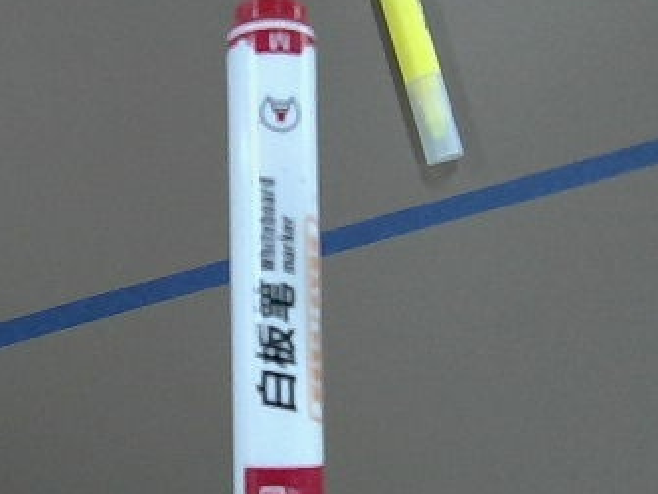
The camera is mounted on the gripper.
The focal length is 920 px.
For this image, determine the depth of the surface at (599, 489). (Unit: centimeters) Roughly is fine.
About 38cm.

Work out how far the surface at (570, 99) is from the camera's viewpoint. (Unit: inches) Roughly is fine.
16in from the camera.

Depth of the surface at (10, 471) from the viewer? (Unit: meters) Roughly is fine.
Around 0.36m.

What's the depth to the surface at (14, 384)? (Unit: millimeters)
Around 363mm.

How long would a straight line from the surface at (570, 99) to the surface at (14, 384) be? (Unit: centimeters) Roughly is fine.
approx 26cm

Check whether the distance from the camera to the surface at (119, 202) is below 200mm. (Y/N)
N

